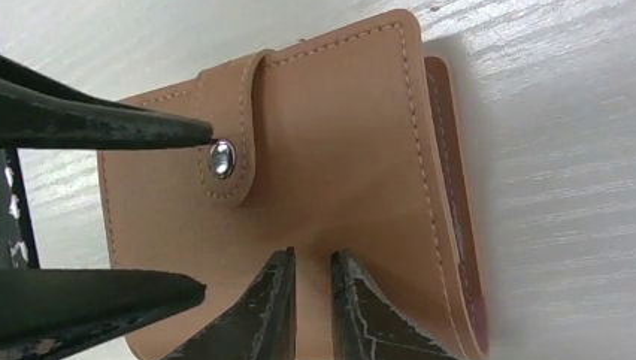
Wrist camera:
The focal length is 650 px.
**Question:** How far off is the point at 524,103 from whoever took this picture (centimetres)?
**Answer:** 14.6

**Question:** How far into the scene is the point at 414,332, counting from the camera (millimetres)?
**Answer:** 95

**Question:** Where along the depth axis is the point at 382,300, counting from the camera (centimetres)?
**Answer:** 10.9

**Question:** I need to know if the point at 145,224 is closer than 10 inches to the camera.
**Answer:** Yes.

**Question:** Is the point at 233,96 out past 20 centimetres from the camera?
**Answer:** No.

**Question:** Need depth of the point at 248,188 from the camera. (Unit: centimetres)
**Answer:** 16.0

